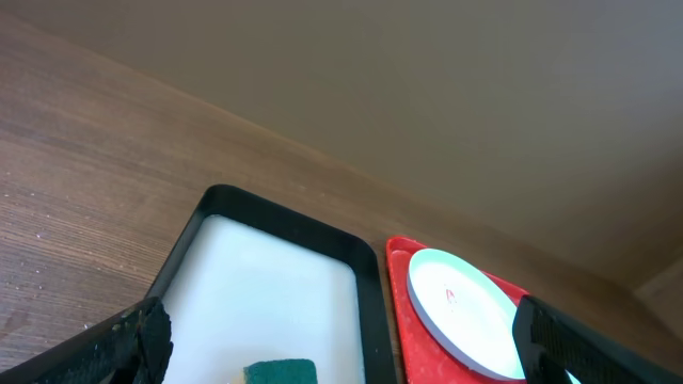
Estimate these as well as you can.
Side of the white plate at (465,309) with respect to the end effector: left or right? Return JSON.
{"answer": "right"}
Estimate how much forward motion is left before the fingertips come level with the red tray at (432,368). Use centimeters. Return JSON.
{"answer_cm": 15.6}
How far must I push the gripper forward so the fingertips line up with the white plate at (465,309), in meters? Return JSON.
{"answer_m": 0.263}
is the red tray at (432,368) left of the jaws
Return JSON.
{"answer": false}
